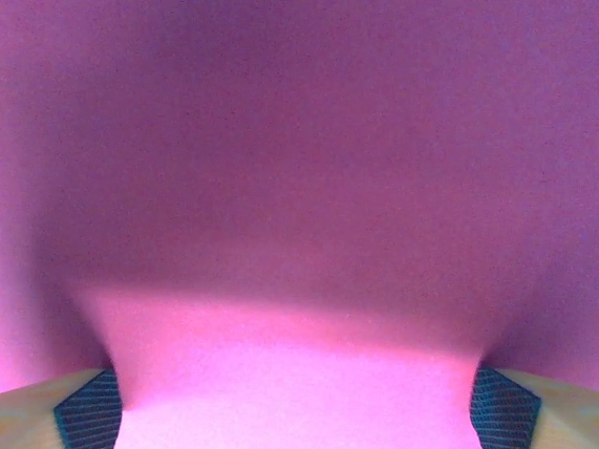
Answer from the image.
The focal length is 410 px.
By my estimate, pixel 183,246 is 0.08 m from the camera.
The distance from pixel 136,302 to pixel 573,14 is 0.09 m.
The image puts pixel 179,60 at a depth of 0.07 m.
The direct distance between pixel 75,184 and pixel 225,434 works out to 0.07 m.
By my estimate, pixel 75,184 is 0.07 m from the camera.
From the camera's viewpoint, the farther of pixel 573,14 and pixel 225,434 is pixel 225,434.
